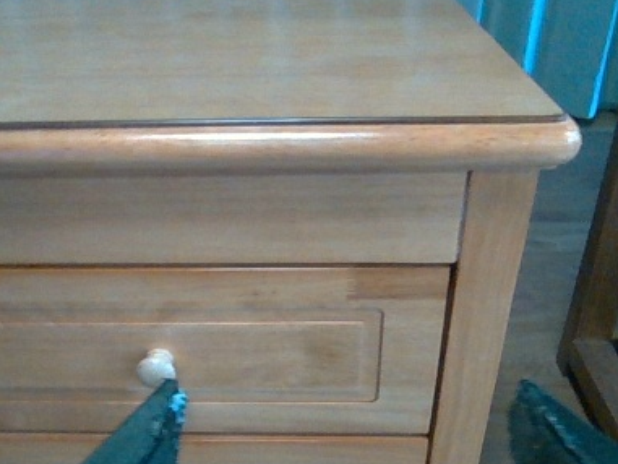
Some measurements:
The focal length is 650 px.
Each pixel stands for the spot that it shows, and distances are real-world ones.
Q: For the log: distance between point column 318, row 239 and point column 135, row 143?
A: ~11.5 centimeters
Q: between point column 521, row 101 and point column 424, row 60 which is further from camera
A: That would be point column 424, row 60.
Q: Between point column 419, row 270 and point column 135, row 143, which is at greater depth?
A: It's point column 419, row 270.
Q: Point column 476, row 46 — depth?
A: Approximately 45.7 centimeters.
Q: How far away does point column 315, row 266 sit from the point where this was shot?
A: Approximately 38.8 centimeters.
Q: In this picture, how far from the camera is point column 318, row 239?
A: Depth: 37.4 centimeters.
